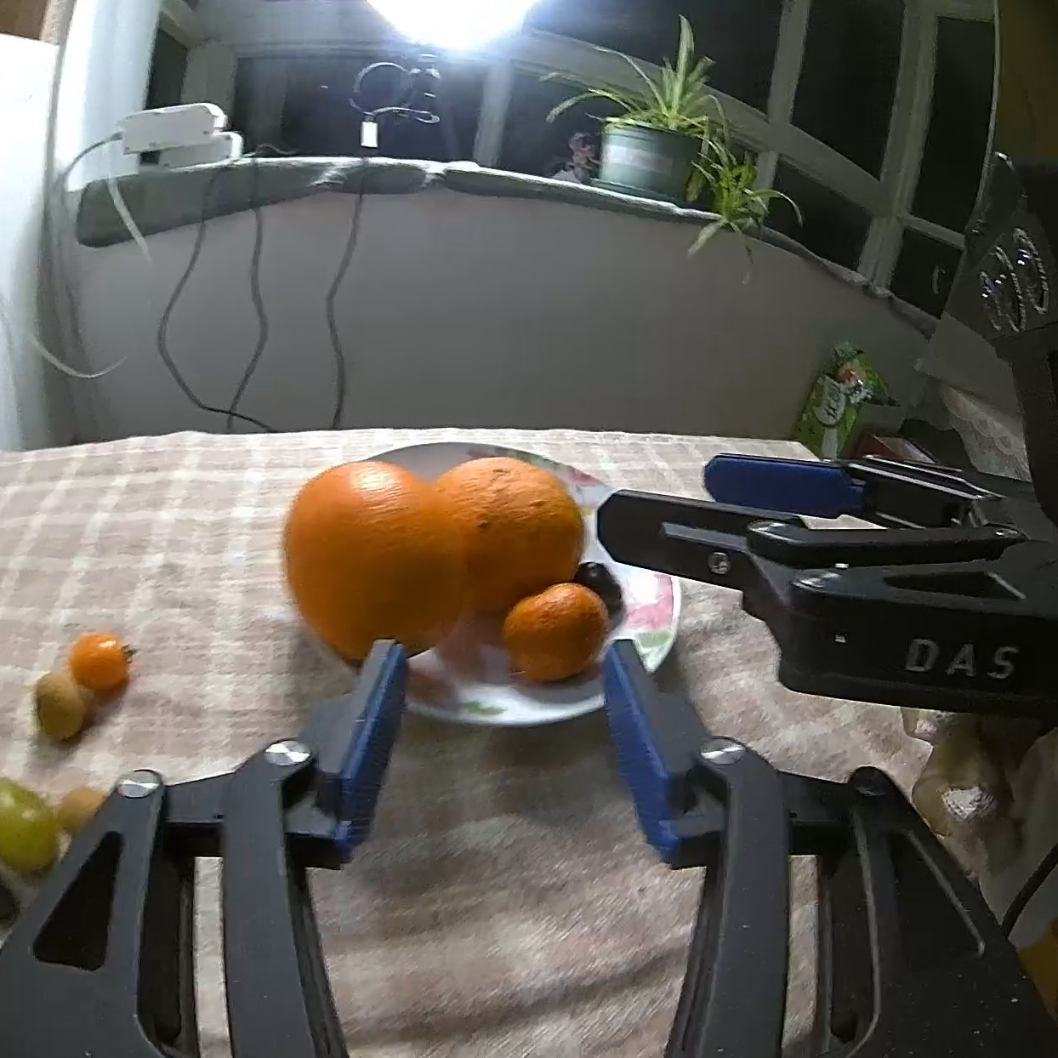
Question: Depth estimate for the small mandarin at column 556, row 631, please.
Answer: 18.2 cm.

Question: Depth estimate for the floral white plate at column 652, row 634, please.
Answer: 20.9 cm.

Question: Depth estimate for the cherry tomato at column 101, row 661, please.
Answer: 16.2 cm.

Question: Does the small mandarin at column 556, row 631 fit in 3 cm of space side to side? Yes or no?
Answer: No.

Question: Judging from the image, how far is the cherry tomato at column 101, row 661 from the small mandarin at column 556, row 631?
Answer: 18.6 cm.

